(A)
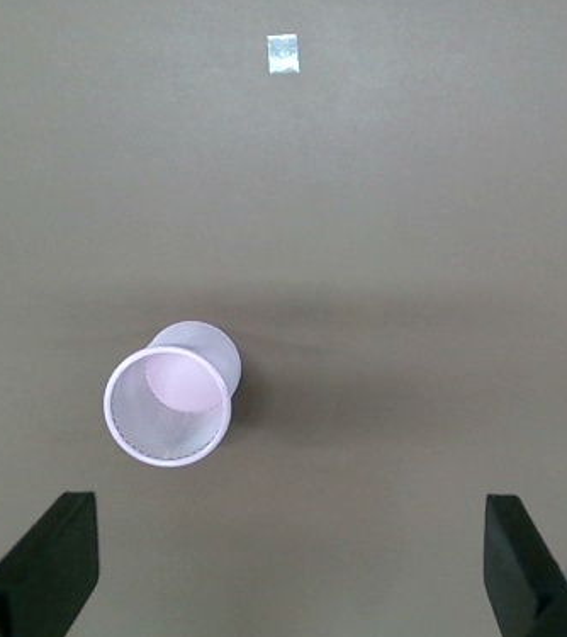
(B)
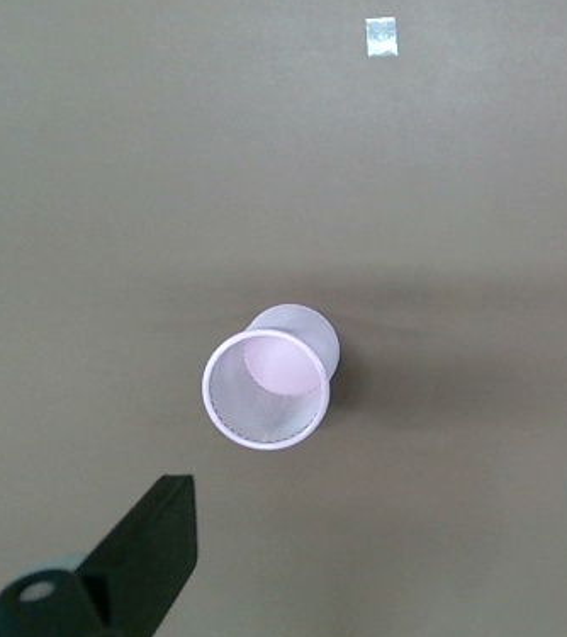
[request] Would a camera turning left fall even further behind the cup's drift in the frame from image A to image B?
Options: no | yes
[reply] yes
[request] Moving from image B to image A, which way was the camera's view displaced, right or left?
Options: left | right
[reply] right
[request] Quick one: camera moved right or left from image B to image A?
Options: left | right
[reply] right
